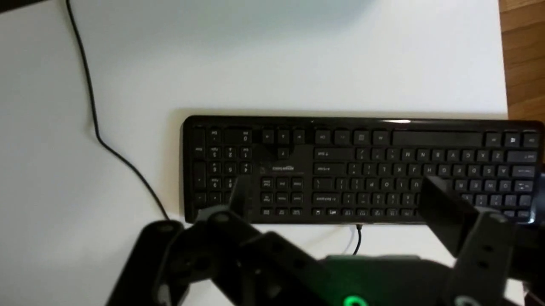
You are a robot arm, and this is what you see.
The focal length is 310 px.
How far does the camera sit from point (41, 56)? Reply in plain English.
Maybe 14.5 inches.
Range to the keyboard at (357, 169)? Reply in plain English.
I'd estimate 15.2 inches.
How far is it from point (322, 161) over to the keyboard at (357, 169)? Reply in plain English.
Roughly 1.7 inches in a straight line.
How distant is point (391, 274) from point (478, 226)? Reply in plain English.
Looks like 1.6 inches.
